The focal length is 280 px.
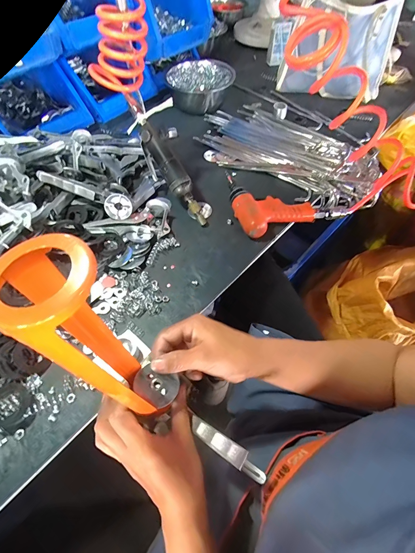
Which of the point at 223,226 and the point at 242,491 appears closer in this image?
the point at 242,491

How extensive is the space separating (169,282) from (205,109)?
0.55m

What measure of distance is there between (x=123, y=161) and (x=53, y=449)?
0.54m

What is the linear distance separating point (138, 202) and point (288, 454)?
1.492 ft

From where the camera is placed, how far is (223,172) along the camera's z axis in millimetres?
598

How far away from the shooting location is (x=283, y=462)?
0.990ft

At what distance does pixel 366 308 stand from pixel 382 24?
0.65 meters

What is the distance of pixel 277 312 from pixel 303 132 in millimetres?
447

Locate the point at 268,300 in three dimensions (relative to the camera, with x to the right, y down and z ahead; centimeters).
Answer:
(12.1, 4.8, 56.6)

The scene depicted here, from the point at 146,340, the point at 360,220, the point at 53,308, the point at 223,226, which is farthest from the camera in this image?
the point at 360,220

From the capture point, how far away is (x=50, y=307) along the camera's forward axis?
12.6 centimetres

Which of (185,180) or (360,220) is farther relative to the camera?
(360,220)

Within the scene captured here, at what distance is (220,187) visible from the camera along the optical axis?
58.4cm

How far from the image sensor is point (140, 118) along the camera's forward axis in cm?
51.2

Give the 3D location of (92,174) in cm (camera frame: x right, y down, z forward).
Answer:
(-21.3, -18.9, 52.8)

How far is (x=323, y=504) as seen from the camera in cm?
22.8

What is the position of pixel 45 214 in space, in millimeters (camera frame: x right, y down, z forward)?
(-265, -102, 465)

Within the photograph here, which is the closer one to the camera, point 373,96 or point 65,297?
point 65,297

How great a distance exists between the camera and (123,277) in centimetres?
46.3

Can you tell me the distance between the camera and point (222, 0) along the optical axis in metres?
1.17

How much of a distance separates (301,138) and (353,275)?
1.264ft

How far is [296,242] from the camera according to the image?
105.5 cm

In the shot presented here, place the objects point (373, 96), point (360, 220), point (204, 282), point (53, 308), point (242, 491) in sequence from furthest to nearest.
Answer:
point (360, 220), point (373, 96), point (204, 282), point (242, 491), point (53, 308)
